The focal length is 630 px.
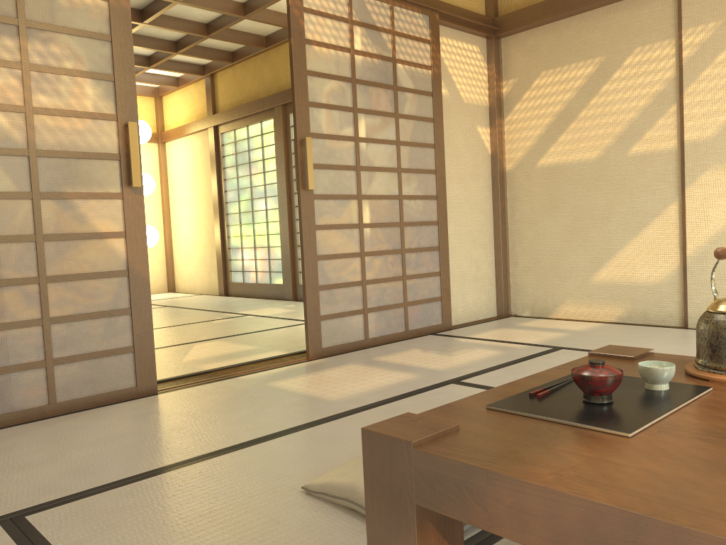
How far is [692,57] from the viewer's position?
3995mm

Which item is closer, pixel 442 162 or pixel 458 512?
pixel 458 512

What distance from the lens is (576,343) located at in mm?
3758

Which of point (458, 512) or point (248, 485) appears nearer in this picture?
point (458, 512)

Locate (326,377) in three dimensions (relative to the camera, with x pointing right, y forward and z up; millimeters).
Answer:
(-184, 3172, -531)

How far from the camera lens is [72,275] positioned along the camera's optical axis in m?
2.79

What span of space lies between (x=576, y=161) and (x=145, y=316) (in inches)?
128

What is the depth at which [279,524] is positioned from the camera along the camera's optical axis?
5.15ft

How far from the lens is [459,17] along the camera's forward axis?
15.1 ft

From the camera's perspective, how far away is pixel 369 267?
4.02 metres

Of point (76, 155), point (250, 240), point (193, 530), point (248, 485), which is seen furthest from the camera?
point (250, 240)

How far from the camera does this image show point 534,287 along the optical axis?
4.99 m

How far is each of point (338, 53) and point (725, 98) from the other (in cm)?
240

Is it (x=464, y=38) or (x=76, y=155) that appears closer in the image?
(x=76, y=155)

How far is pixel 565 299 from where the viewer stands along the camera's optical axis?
480 cm

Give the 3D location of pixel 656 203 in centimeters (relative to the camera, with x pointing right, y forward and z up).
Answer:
(198, 425, 47)

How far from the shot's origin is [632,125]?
14.2 feet

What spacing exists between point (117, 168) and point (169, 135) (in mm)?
6542

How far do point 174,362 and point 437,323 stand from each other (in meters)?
1.82

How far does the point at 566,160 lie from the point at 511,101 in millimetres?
694

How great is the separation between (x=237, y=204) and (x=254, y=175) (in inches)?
21.4

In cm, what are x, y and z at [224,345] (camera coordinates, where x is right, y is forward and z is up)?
(-95, 431, -50)

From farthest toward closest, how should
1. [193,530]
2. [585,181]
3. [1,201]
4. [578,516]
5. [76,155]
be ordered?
[585,181] → [76,155] → [1,201] → [193,530] → [578,516]
